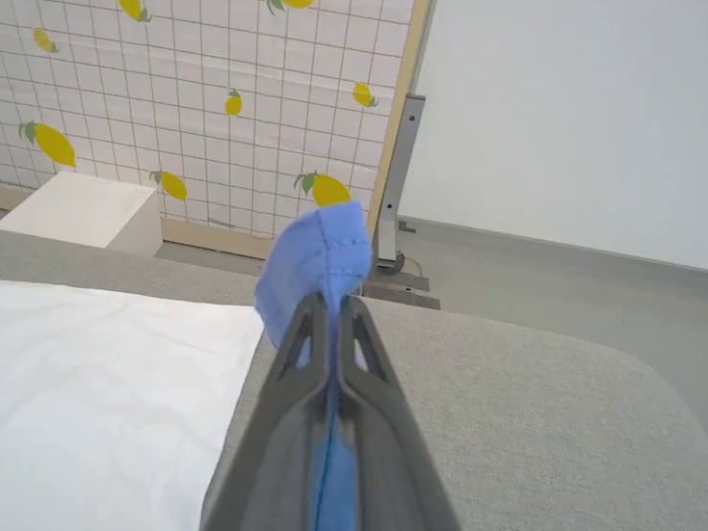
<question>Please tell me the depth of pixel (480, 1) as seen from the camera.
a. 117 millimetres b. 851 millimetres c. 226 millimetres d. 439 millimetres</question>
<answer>b</answer>
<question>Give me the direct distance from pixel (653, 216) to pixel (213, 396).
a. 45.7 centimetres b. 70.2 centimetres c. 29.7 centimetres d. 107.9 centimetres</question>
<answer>d</answer>
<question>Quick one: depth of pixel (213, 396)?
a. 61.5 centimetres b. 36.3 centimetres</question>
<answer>b</answer>
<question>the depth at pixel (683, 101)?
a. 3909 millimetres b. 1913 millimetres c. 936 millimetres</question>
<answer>c</answer>
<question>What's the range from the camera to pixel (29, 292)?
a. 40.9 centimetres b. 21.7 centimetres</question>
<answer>a</answer>
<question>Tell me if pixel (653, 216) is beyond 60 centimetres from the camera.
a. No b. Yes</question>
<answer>b</answer>
